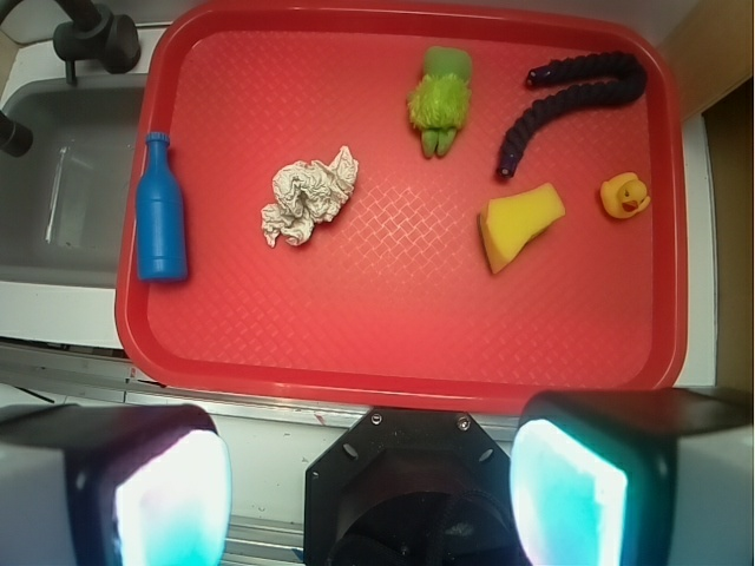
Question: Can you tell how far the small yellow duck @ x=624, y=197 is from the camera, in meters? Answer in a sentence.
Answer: The distance between the lens and the small yellow duck @ x=624, y=197 is 0.267 meters.

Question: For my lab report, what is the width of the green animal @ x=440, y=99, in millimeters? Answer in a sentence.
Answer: To grasp the green animal @ x=440, y=99, the gripper must open about 45 millimeters.

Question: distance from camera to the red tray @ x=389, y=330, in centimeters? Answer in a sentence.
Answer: The z-distance from the camera to the red tray @ x=389, y=330 is 28.6 centimeters.

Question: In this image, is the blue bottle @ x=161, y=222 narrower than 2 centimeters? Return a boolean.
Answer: false

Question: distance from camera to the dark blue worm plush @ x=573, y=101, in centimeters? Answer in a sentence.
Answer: Along the camera's viewing axis, the dark blue worm plush @ x=573, y=101 is 28.4 centimeters out.

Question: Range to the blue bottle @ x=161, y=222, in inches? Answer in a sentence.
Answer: The range from the camera to the blue bottle @ x=161, y=222 is 10.8 inches.

